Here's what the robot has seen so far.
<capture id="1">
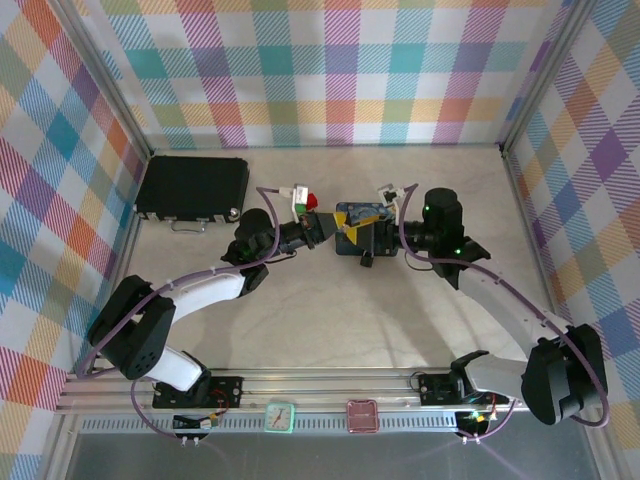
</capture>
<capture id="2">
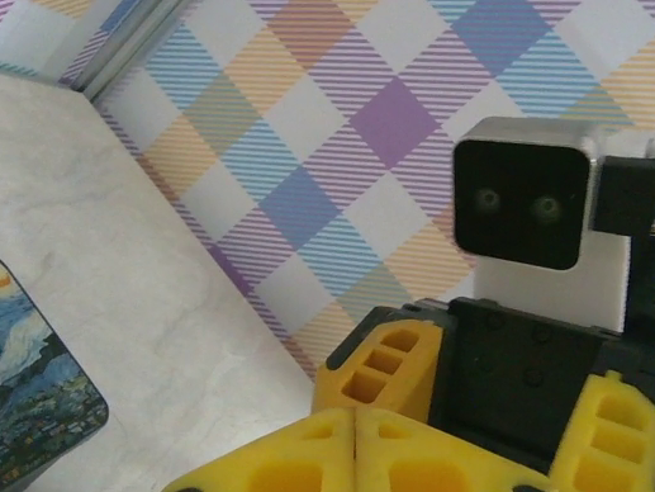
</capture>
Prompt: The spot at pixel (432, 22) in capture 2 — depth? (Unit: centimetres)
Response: 63.2 cm.

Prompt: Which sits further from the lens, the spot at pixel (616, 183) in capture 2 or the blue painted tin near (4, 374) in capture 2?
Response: The blue painted tin near (4, 374) in capture 2.

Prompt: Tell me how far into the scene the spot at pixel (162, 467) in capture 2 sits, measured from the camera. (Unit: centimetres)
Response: 39.2 cm.

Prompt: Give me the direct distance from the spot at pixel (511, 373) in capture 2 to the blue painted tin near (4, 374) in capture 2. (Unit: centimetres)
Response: 24.8 cm.

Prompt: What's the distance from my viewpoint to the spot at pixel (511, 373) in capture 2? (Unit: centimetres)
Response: 16.5 cm.

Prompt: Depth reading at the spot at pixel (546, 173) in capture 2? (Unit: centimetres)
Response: 14.4 cm.

